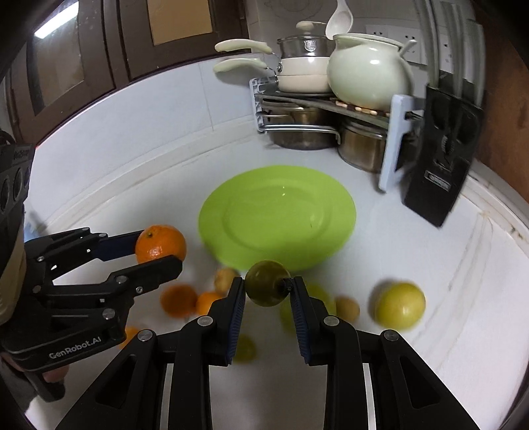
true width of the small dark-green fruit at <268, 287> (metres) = 0.02
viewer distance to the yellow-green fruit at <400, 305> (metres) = 0.14
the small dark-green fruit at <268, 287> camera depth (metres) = 0.11
